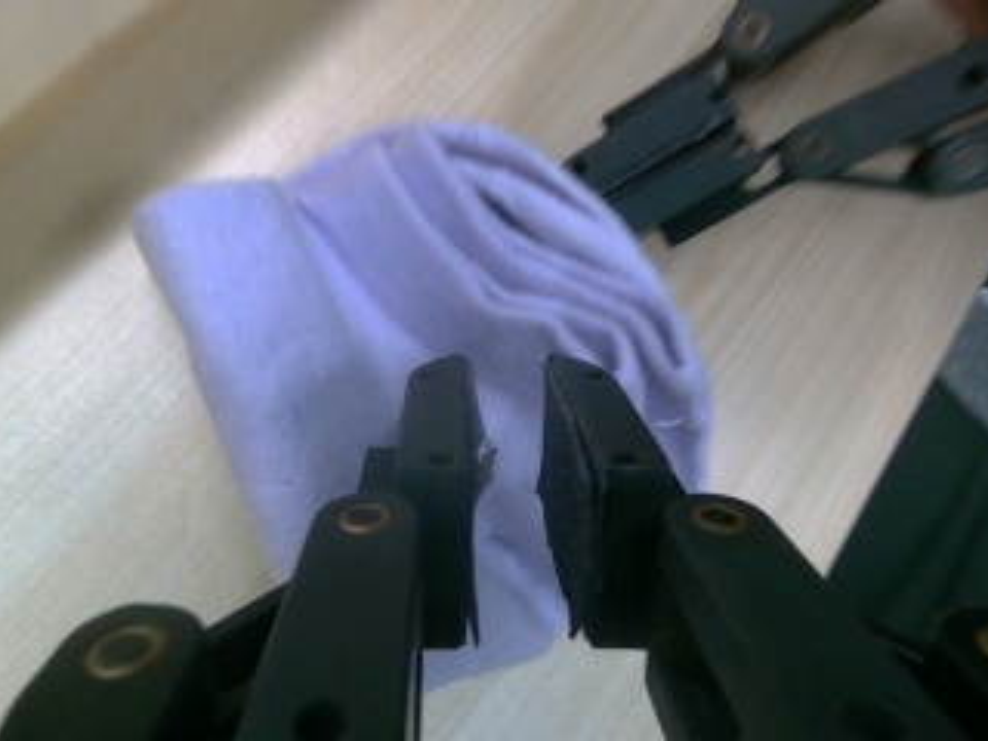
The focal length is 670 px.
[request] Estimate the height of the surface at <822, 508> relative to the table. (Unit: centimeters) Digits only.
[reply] 0.0
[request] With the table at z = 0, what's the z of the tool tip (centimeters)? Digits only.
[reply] 2.8
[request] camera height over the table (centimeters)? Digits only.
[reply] 13.5
